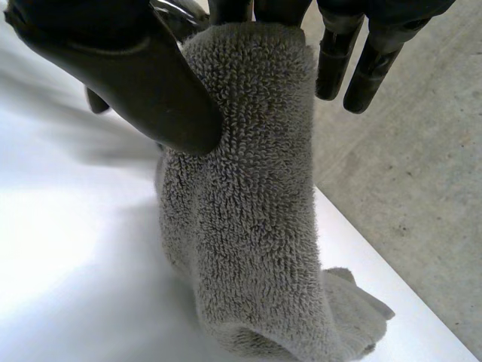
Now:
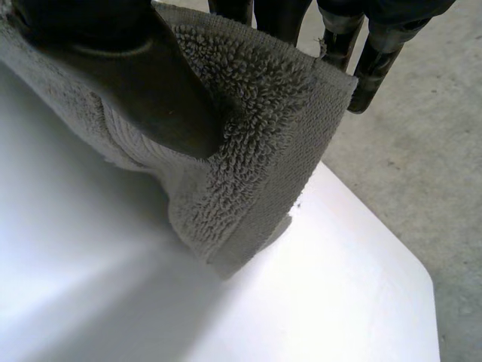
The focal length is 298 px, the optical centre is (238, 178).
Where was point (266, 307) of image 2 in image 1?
out of view
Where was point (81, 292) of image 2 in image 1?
out of view
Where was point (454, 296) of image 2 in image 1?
out of view
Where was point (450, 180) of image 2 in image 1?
out of view
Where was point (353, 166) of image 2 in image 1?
[453, 299]
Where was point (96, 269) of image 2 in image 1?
out of view
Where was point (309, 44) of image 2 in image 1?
[395, 158]
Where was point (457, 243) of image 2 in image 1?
out of view
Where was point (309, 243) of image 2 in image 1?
out of view
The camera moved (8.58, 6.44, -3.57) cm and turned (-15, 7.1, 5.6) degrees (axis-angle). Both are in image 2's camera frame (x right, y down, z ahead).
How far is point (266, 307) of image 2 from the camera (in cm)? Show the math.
Same point in image 1: out of view, so can't triangulate
Estimated depth: about 30.3 cm
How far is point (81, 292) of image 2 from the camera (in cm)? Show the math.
Same point in image 1: out of view, so can't triangulate
Estimated depth: about 20.6 cm
